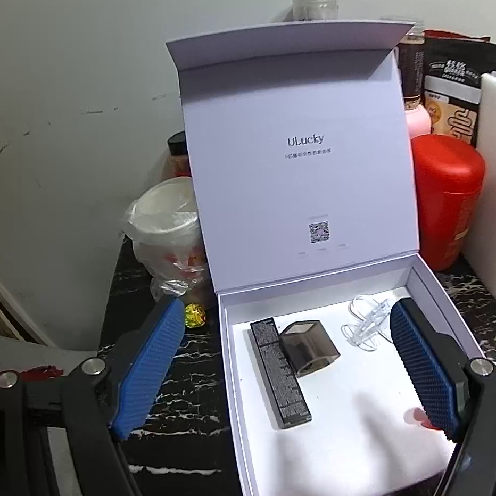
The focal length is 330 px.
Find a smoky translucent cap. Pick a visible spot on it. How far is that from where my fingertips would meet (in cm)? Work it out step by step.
Where the fingertips would meet: pixel (283, 297), depth ≈ 13.1 cm
Smoky translucent cap: pixel (310, 346), depth ≈ 28.0 cm
Ahead = object depth - fingertip depth = 28.0 - 13.1 = 14.9 cm
Right of the fingertips ≈ 2.4 cm
Down from the fingertips ≈ 8.7 cm
Distance = sqrt(ahead^2 + right^2 + down^2) = sqrt(14.9^2 + 2.4^2 + 8.7^2) = 17.4 cm
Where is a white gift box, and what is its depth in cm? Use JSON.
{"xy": [440, 298], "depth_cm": 29.8}
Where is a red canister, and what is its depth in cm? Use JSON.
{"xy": [445, 198], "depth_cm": 31.4}
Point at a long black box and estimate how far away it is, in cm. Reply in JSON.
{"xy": [280, 371], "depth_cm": 27.9}
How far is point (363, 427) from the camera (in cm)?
24.3
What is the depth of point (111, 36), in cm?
35.1
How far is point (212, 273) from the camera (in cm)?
31.0
